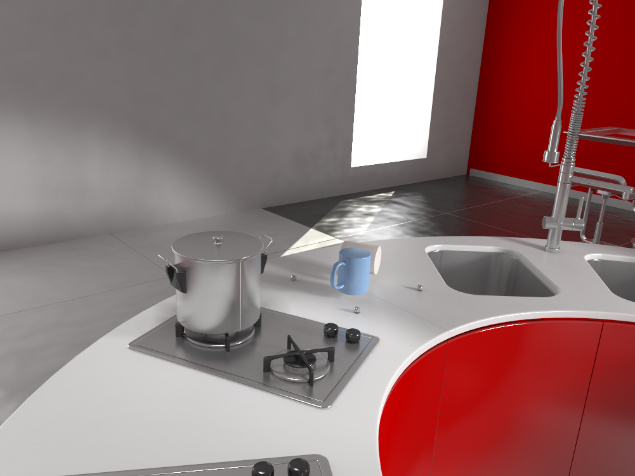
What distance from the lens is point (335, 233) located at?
4856 mm

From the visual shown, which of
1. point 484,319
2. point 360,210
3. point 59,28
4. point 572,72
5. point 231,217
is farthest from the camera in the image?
point 572,72

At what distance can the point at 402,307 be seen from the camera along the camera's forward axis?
140 centimetres

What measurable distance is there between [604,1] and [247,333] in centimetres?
635

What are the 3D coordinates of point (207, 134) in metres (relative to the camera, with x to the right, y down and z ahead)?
(-0.96, -0.91, 4.91)

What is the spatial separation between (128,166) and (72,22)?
3.67 feet

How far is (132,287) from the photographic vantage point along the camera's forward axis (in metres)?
3.58

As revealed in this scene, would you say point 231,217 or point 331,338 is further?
point 231,217

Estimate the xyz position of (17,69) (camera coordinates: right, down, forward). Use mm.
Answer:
(-2051, -1153, 3831)

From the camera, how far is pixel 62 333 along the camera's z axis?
9.76 feet

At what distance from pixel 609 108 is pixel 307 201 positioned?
11.3ft

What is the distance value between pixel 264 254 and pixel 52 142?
11.4ft

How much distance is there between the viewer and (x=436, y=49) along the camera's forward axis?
6607 mm

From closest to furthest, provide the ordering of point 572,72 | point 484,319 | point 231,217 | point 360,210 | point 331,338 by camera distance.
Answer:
point 331,338
point 484,319
point 231,217
point 360,210
point 572,72

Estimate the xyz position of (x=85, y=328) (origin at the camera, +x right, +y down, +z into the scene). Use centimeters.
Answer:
(-126, 49, 305)

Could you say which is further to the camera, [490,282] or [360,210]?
[360,210]

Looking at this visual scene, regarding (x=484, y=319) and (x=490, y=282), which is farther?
(x=490, y=282)

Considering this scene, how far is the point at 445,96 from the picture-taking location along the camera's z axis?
691 centimetres

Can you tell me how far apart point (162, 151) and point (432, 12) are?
3766 mm

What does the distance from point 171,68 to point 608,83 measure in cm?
460

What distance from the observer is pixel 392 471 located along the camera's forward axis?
123 cm

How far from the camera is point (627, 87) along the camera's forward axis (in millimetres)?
5949

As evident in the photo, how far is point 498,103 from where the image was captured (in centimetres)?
712
